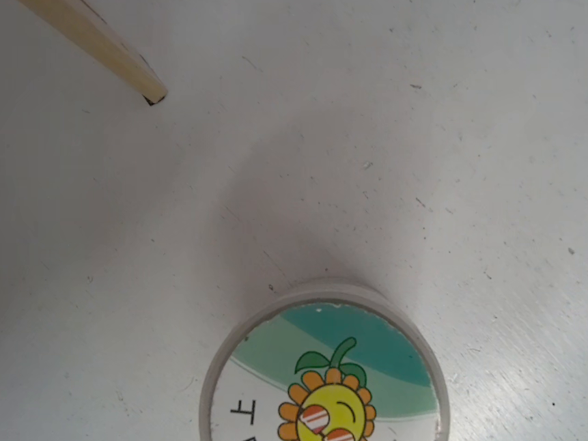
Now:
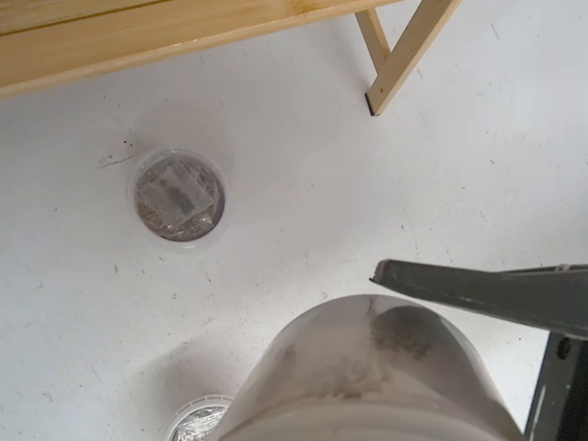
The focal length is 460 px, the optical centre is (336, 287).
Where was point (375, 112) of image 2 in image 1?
[172, 95]
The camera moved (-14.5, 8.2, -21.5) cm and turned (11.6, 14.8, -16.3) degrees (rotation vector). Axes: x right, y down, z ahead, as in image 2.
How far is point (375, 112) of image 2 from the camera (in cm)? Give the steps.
Same point in image 1: (172, 95)
Lens distortion: small, but non-square pixels can throw off triangulation
Depth ~ 41.9 cm
